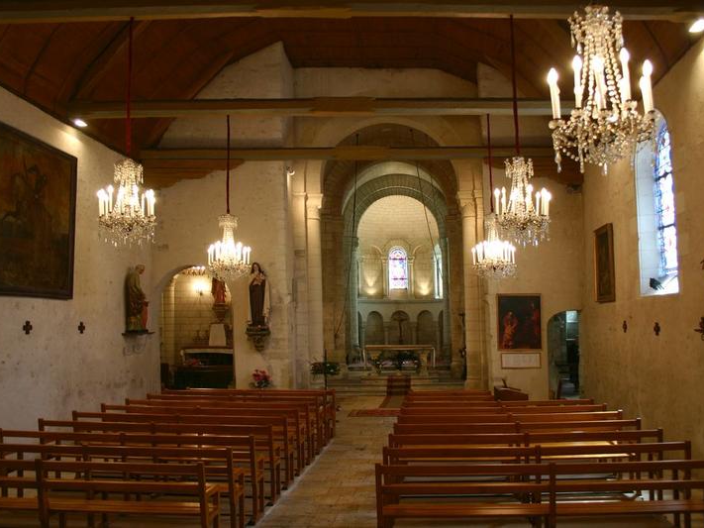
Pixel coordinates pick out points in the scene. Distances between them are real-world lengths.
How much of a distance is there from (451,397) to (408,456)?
15.6 ft

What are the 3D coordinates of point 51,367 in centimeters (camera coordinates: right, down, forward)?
(-466, 160, 1010)

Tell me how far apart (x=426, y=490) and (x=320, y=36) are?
11680 millimetres

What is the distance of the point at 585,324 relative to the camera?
13.9 metres

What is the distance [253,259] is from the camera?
46.8 ft

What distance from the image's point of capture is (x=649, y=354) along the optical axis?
9.95 metres

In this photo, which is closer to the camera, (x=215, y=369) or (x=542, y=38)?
(x=542, y=38)

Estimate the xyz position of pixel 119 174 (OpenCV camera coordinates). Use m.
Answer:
(-2.89, -1.11, 8.06)

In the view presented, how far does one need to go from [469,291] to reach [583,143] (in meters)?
12.0

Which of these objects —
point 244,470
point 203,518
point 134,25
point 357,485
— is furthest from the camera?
point 134,25

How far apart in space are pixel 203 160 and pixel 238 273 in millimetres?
3781

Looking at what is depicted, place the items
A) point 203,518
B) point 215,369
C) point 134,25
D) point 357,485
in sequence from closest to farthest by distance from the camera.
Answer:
point 203,518 → point 357,485 → point 134,25 → point 215,369

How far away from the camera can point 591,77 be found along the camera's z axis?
16.6ft

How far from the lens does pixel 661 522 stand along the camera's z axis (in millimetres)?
5275

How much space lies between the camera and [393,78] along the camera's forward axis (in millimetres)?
16073

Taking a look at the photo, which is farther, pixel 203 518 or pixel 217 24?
pixel 217 24

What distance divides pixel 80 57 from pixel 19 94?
1287mm

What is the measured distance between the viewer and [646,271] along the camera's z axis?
10264 mm

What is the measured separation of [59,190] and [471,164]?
10112 mm

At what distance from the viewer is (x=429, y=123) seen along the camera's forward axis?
16.2m

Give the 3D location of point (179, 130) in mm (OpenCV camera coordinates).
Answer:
(-3876, -3010, 14558)

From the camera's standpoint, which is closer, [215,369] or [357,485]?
[357,485]

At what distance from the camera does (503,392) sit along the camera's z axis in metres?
12.5
